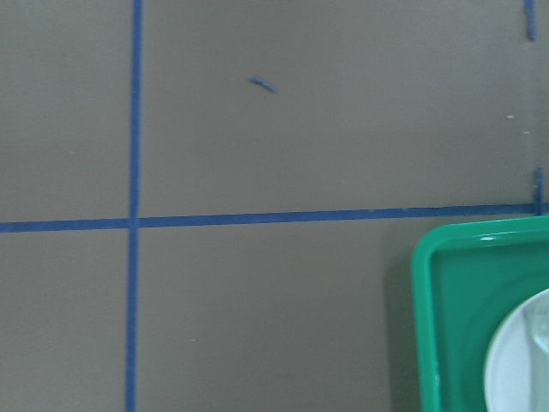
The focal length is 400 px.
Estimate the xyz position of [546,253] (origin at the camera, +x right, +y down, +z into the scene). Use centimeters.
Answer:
(26.8, 4.5, 39.1)

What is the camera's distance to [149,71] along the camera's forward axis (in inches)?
16.08

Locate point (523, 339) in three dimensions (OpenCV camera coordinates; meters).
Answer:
(0.232, 0.123, 0.370)

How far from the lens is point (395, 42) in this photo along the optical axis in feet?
1.334

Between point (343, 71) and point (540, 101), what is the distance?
0.202 m

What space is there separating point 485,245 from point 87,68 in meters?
0.437

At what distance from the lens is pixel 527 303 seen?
366 mm

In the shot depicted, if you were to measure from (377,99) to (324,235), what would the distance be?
14.9 cm

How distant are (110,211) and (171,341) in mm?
143

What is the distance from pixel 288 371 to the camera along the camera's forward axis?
389mm

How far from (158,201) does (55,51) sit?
0.192 m

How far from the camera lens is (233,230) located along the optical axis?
39.8cm

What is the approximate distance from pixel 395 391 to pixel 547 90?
1.111 feet

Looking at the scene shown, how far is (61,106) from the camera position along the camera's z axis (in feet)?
1.337

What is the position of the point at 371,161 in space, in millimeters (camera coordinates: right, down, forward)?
(98, -46, 400)

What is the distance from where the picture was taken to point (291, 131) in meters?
0.403

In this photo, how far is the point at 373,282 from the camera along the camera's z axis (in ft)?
1.291

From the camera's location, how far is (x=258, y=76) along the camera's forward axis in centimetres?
40.7
